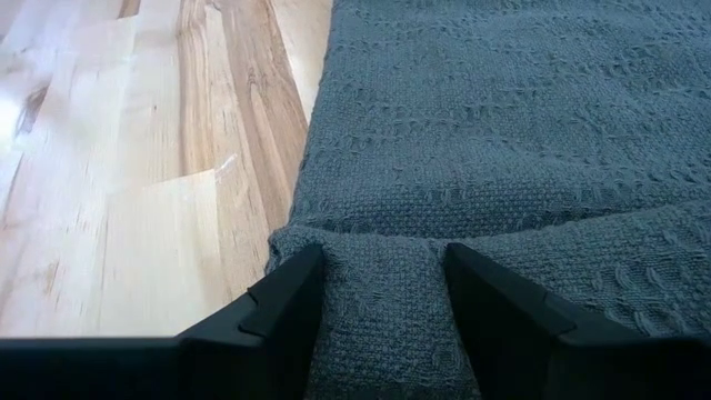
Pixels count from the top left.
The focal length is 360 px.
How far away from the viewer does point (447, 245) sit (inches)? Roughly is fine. About 4 inches from the camera.
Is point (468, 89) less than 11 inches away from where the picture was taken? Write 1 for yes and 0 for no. 1
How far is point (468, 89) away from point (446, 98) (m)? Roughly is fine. About 0.01 meters, straight-line.
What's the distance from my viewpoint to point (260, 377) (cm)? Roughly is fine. It's roughly 5 centimeters from the lens.
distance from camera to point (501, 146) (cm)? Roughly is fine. Its depth is about 13 centimeters.
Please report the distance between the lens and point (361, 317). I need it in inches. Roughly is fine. Close to 4 inches.
